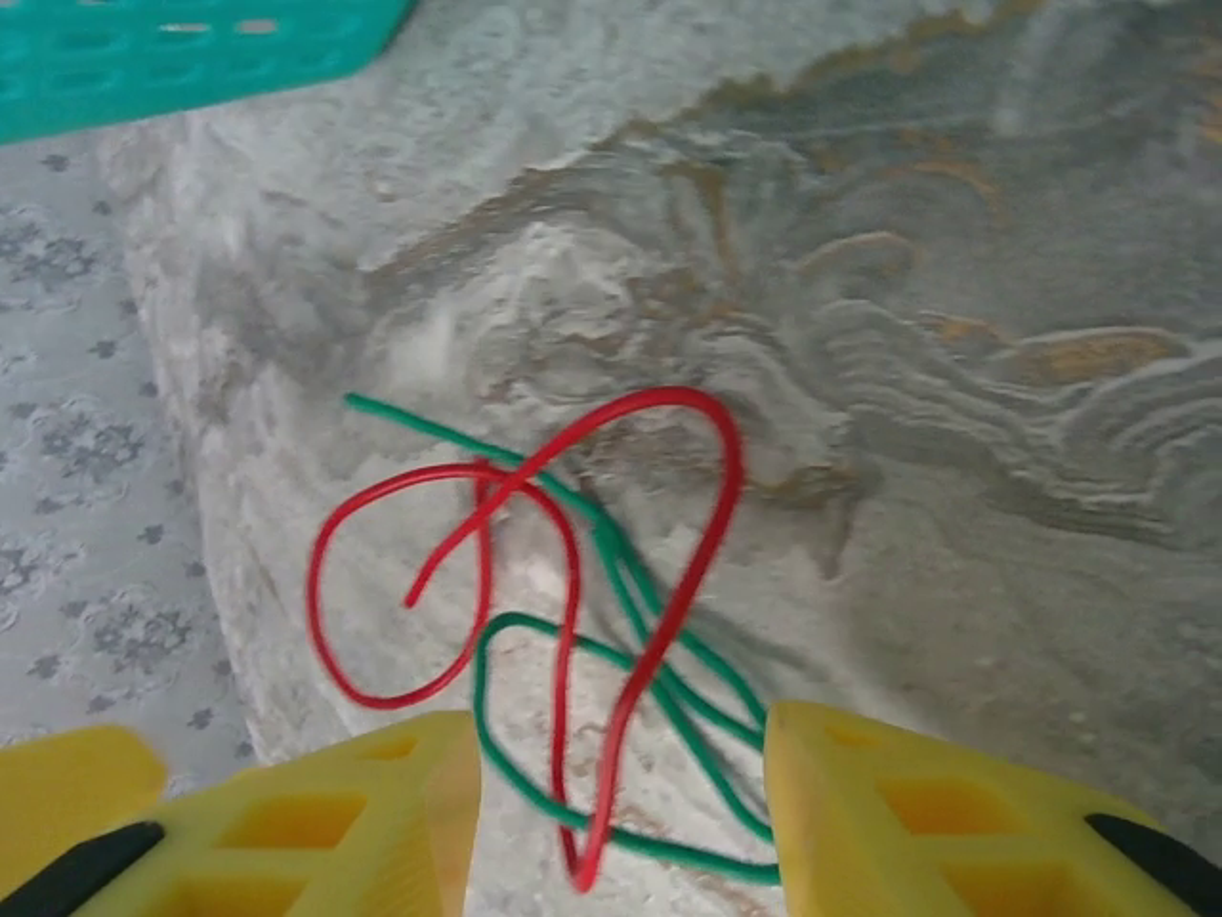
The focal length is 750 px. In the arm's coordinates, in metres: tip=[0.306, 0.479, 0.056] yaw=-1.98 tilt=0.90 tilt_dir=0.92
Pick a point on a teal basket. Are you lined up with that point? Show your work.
Teal basket: at (83, 62)
Where the gripper would land if lowered straight down: (783, 657)
Offset right in the image ~ -0.081 m
Offset up in the image ~ 0.089 m
Image right, in the arm's axes = (cos(yaw), sin(yaw)) = (cos(-1.98), sin(-1.98)) = (-0.398, -0.917)
Image up, in the arm's axes = (-sin(yaw), cos(yaw)) = (0.917, -0.398)
Move = offset right * image right + offset up * image up = -0.081 * (-0.398, -0.917) + 0.089 * (0.917, -0.398) = (0.114, 0.039) m
Goal = tip + move = (0.306, 0.479) + (0.114, 0.039) = (0.420, 0.518) m
Distance to move = sqrt(0.114**2 + 0.039**2) = 0.120 m
Lined up (within 0.02 m)? 0.120 >= 0.02, so no
